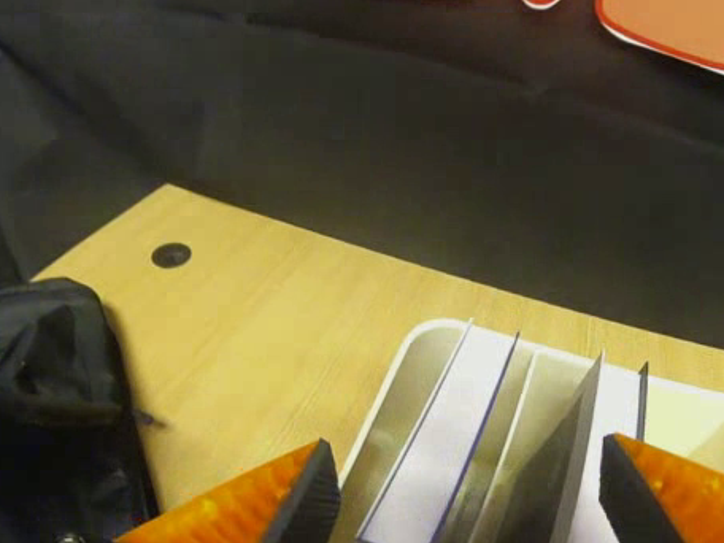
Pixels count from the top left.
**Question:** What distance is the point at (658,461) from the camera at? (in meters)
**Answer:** around 0.117 m

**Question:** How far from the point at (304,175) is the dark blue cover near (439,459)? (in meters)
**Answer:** around 0.512 m

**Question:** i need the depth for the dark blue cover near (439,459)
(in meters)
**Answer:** around 0.208 m

